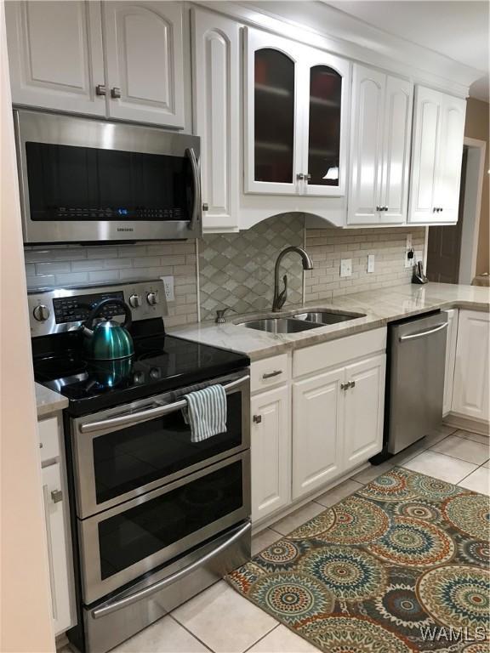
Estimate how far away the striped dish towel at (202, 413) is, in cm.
194.5
